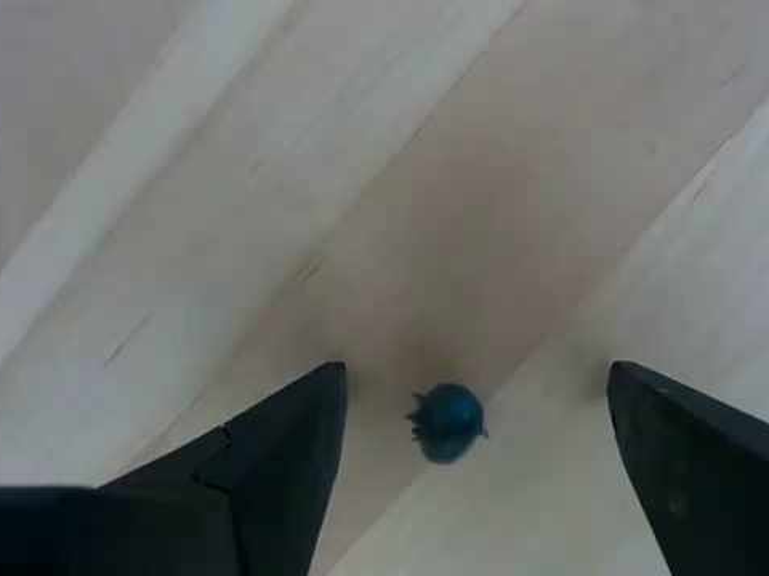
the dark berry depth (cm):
11
